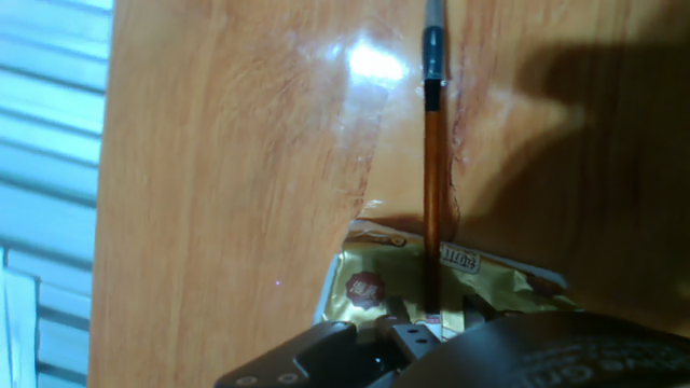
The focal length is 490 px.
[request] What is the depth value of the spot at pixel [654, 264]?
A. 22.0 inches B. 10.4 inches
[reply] B
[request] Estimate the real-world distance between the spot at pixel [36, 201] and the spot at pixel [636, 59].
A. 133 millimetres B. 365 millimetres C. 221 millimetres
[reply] B
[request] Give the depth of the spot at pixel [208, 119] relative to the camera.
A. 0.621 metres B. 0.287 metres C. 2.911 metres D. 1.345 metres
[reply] B
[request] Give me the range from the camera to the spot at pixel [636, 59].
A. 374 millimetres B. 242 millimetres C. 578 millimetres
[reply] B
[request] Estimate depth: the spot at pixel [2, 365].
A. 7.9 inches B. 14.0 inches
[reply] B
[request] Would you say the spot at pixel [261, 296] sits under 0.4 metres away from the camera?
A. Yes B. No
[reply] A
